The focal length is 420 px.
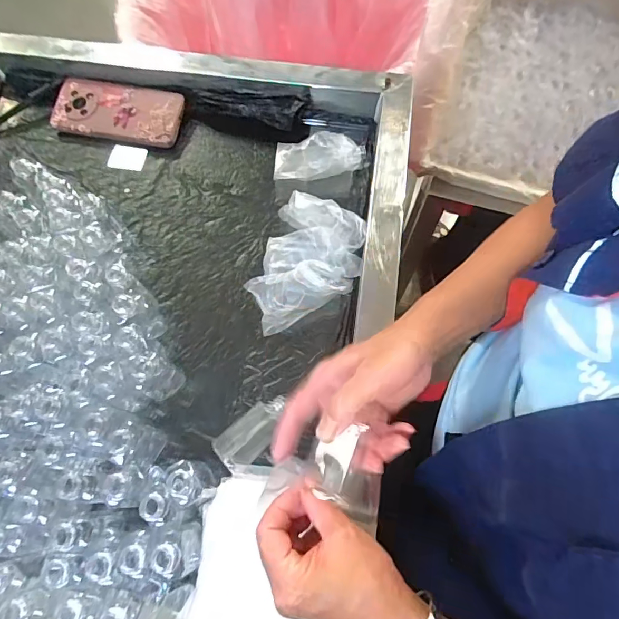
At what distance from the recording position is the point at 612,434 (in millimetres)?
211

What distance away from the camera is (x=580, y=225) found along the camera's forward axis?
28.0cm

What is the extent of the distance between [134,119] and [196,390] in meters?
0.360

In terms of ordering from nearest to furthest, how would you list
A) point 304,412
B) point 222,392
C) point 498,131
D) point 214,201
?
point 304,412 < point 222,392 < point 214,201 < point 498,131

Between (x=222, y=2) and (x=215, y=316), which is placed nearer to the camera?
(x=215, y=316)

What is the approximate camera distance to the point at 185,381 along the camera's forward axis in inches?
17.23

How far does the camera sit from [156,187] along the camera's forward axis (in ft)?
1.737

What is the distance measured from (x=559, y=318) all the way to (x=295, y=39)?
41.68 inches

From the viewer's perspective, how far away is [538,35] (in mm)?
797

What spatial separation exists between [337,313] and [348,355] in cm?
15.6

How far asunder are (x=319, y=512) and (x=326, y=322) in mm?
208

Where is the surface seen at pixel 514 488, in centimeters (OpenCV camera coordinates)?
(12.5, 10.9, 25.6)

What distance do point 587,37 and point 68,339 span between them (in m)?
0.964

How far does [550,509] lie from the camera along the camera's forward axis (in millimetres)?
221

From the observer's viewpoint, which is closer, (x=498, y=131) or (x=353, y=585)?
(x=353, y=585)

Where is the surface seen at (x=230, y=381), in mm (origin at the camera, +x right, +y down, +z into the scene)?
(-83, 76, 442)

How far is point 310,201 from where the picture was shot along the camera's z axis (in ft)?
1.562

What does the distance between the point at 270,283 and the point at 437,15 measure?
0.534 metres

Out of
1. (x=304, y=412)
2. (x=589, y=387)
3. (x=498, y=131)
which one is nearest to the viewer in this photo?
(x=589, y=387)

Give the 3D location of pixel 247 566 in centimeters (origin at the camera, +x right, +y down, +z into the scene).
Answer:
(-5.3, 21.6, 35.4)

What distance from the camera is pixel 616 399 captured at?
0.216 meters

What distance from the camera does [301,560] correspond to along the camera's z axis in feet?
0.883

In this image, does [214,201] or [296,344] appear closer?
[296,344]
